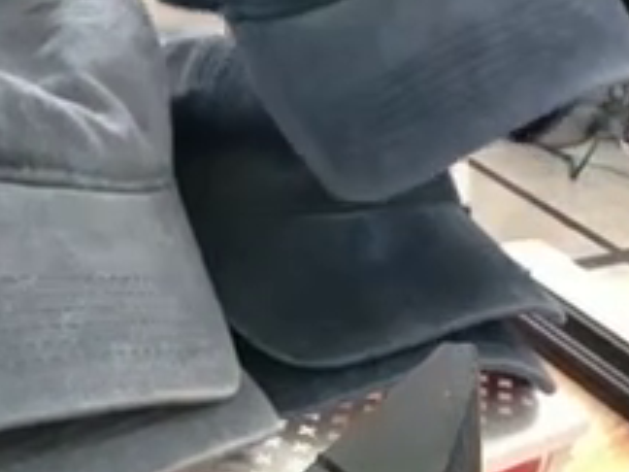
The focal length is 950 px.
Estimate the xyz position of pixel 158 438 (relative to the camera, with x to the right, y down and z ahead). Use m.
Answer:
(-0.044, 0.060, 0.292)

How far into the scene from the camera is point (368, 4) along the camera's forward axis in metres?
0.34

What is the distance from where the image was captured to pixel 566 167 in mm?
3860

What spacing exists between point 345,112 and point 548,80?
0.250ft

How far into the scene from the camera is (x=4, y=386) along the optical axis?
0.27 m

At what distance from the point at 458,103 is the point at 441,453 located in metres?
0.28

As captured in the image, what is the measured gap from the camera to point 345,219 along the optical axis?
1.298 ft

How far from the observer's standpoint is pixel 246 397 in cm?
32.6

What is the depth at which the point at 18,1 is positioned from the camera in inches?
14.37

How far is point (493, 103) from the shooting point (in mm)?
341

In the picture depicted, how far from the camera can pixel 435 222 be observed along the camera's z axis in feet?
1.31

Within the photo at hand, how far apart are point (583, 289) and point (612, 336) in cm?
10.3

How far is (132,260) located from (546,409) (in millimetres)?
202

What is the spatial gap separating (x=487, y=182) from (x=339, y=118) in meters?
3.25

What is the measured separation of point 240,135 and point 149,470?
6.77 inches

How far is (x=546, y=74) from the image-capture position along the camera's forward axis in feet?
1.12

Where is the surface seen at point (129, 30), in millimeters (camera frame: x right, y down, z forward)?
(-66, -76, 366)

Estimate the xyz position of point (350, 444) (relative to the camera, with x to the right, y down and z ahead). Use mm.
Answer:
(3, 17, 80)
